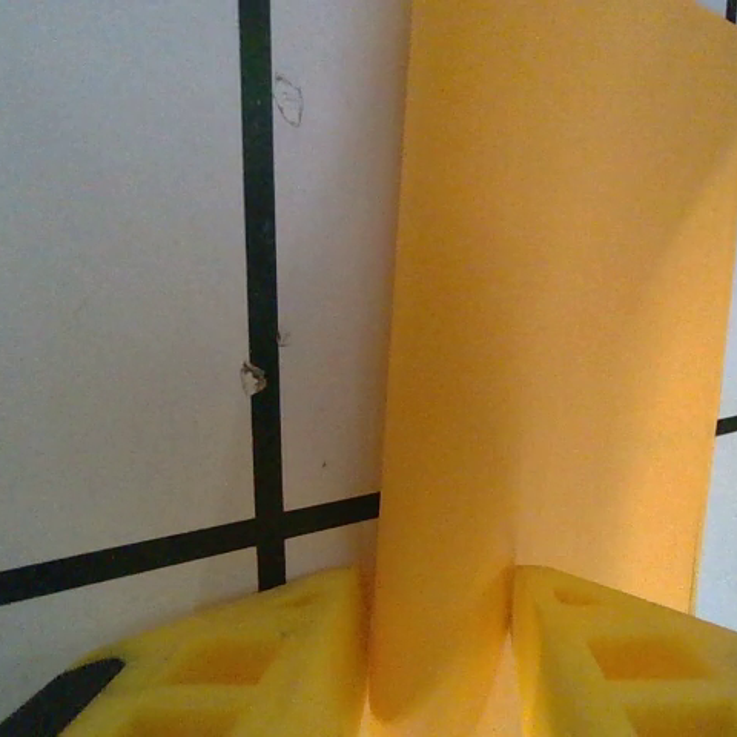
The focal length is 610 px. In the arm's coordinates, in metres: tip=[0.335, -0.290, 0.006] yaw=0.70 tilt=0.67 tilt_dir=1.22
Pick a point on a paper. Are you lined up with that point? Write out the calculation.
Paper: pixel (564, 307)
Where the gripper would land, going straight down: (431, 593)
Offset right in the picture: about 0.028 m
Offset up in the picture: about 0.043 m
Picture right, in the arm's axes = (cos(yaw), sin(yaw)) = (cos(0.70), sin(0.70)) = (0.765, 0.644)
Picture up, in the arm's axes = (-sin(yaw), cos(yaw)) = (-0.644, 0.765)
Move = offset right * picture right + offset up * picture up = 0.028 * (0.765, 0.644) + 0.043 * (-0.644, 0.765) = (-0.006, 0.051) m
Goal = tip + move = (0.335, -0.290) + (-0.006, 0.051) = (0.329, -0.239) m
Length of the move = sqrt((-0.006)^2 + 0.051^2) = 0.051 m
Lined up (within 0.02 m)? 0.051 >= 0.02, so no
